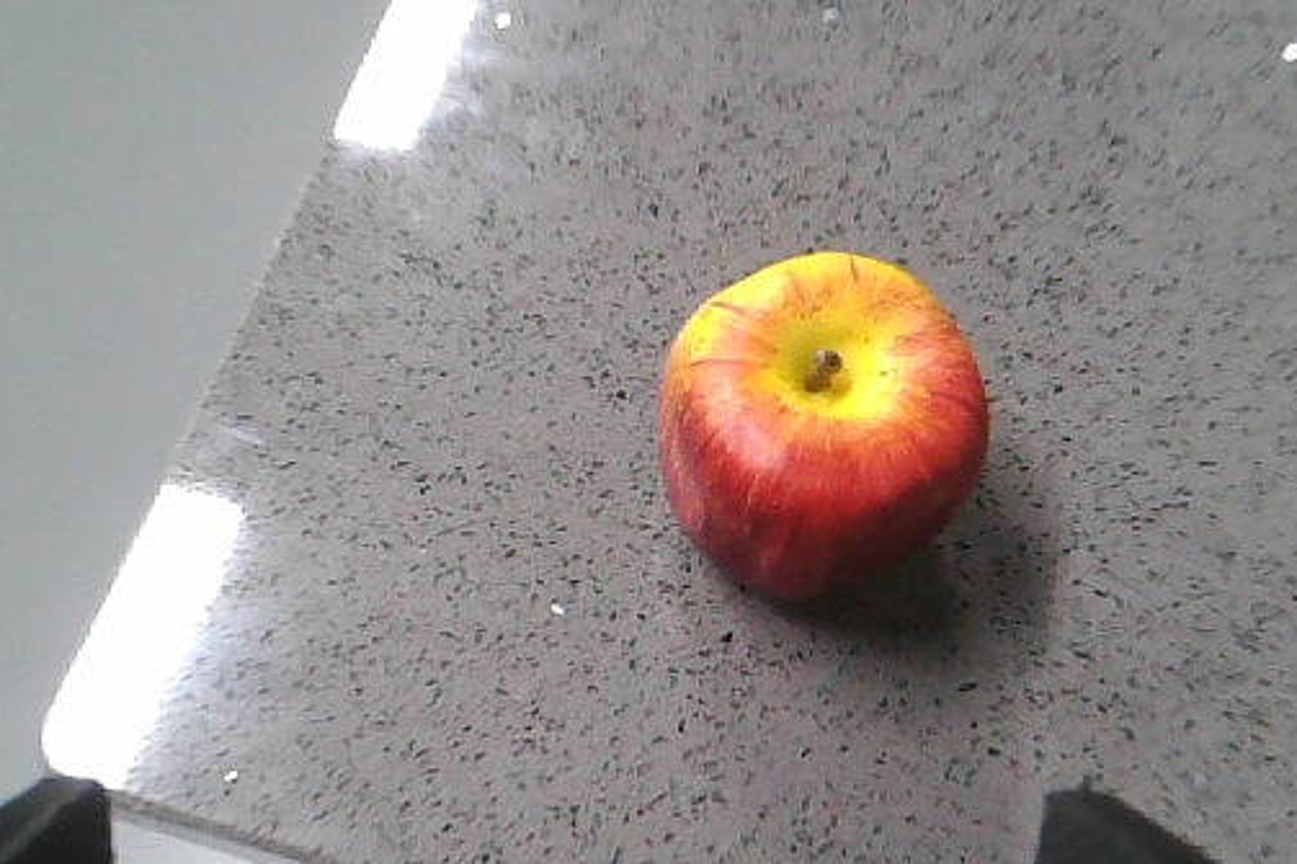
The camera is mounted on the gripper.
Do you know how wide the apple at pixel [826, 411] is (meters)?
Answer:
0.070 meters
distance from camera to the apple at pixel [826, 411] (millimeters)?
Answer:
259 millimeters
